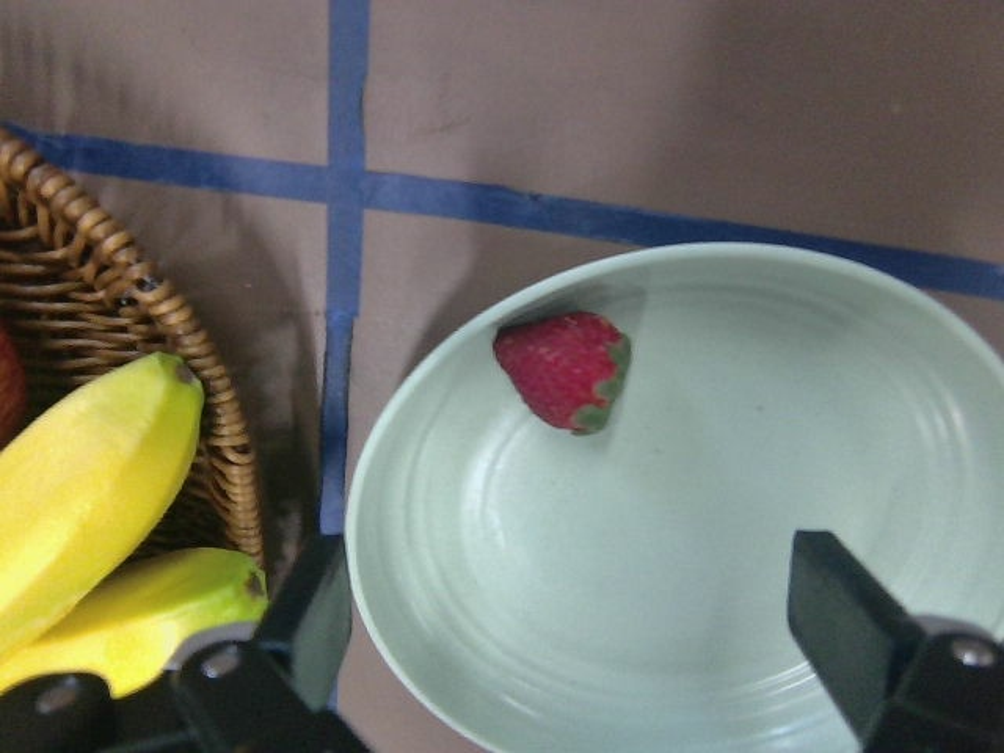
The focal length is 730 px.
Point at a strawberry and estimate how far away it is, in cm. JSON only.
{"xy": [567, 361], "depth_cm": 18.1}
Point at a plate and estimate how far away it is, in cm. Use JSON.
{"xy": [570, 592], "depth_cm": 24.3}
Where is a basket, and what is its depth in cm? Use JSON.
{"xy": [85, 305], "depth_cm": 20.5}
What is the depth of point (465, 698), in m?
0.25
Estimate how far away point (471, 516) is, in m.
0.23
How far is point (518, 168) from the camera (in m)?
0.19
